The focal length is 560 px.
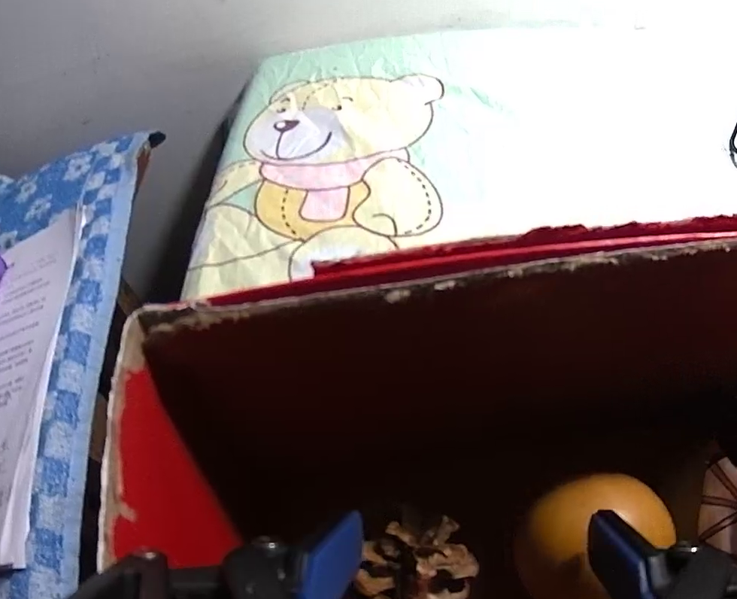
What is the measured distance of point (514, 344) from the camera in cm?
15.7

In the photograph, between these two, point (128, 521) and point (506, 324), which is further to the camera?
point (506, 324)

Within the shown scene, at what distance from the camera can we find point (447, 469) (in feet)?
0.74

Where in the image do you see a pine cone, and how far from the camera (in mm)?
(418, 582), 175 mm

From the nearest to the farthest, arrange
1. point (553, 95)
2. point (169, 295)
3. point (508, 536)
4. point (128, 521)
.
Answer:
point (128, 521), point (508, 536), point (553, 95), point (169, 295)

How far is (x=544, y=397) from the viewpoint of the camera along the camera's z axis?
7.31 inches

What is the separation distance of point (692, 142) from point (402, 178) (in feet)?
0.73

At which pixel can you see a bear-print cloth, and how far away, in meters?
(339, 160), 0.387 meters

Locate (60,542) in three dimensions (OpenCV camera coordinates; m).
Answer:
(-0.187, 0.129, 0.269)

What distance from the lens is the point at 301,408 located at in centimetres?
17.5

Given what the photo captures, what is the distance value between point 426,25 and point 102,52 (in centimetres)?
33.4

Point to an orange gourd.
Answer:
(579, 537)

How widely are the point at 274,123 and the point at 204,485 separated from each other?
1.109ft

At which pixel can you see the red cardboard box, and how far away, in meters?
[158,484], 0.132 meters

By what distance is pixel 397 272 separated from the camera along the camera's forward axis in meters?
0.14

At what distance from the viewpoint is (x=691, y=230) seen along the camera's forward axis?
0.14 metres

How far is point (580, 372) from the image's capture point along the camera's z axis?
6.84 inches

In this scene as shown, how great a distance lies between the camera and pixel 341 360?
6.13 inches

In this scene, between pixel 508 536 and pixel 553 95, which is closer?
pixel 508 536

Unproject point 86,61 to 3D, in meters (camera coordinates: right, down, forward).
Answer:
(-0.309, -0.259, 0.505)

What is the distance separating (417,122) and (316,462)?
0.919 ft
